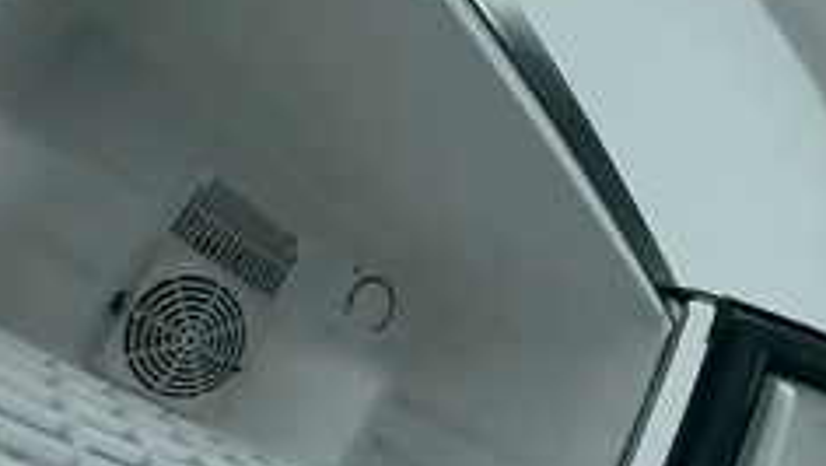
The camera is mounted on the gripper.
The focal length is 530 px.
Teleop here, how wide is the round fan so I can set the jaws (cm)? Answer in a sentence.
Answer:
The span of the round fan from edge to edge is 8.0 cm.
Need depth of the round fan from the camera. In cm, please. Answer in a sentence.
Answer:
In this image, the depth of the round fan is roughly 32.6 cm.
